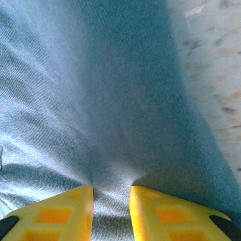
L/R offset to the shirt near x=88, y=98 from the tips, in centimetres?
left: 1.1 centimetres
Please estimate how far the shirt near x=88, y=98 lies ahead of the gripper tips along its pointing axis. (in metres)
0.013 metres
